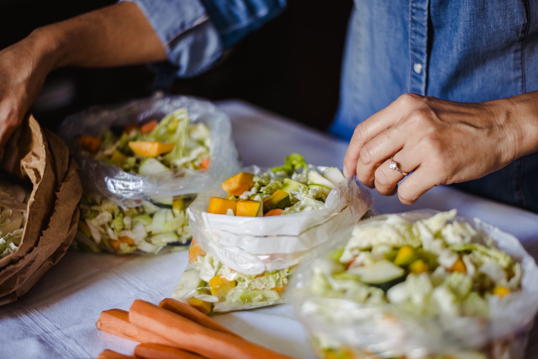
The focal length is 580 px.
> How far would I have to move to get from the diced pumpkin at (x=150, y=148) to the whole carrot at (x=192, y=314) in a straight line?
~23.0 centimeters
> How far would I have to move to get from the clear plastic bag at (x=258, y=248) to the sliced zucchini at (x=379, y=273) in a straight line?
~11.7 centimeters
> With the gripper opened to 4 centimeters, will the diced pumpkin at (x=150, y=148) fit between the fingers? (Y/N)
Y.
> Identify the one closer to the camera: the whole carrot at (x=192, y=314) or the sliced zucchini at (x=379, y=273).
Pretty sure it's the sliced zucchini.
> Need to know how long the sliced zucchini at (x=379, y=273) is before moving on.
Approximately 4.3 centimeters.
> Longest side of the diced pumpkin at (x=150, y=148) — how long?
I make the diced pumpkin at (x=150, y=148) about 5.1 centimeters.
> Give me the range from the camera to the diced pumpkin at (x=150, y=148).
Roughly 67.0 centimeters from the viewpoint.
